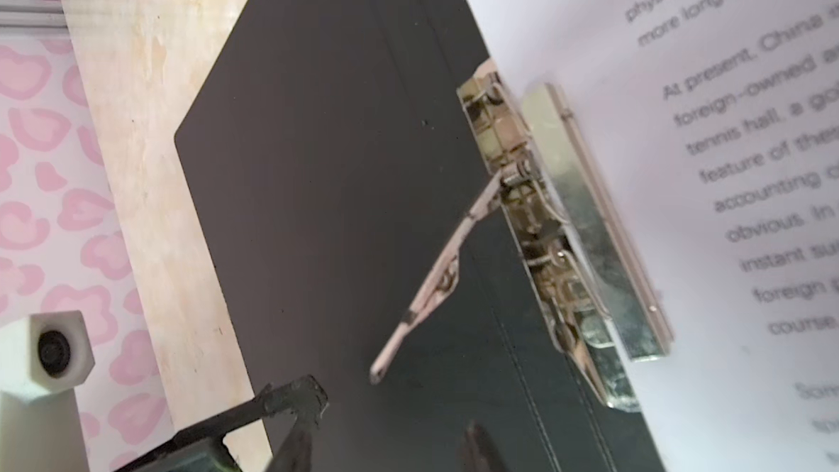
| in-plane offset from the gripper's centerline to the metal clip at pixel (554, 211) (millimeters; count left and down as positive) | (-49, -21) |
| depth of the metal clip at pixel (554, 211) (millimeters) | 132 |
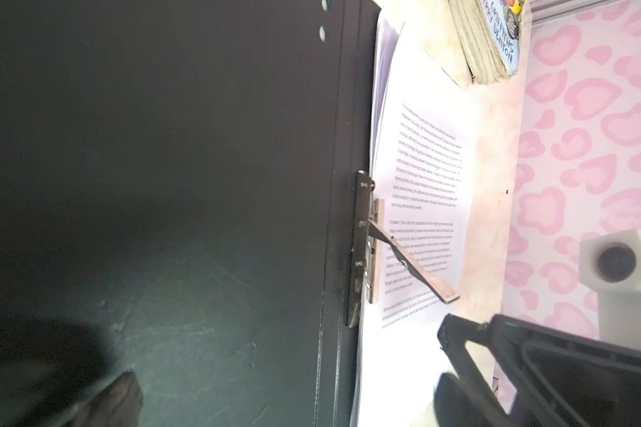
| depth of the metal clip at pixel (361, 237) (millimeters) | 198 |
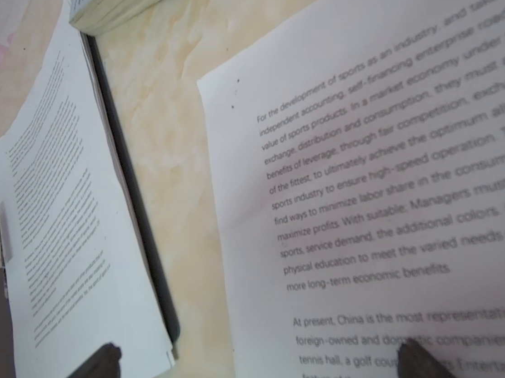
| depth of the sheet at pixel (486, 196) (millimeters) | 88 |
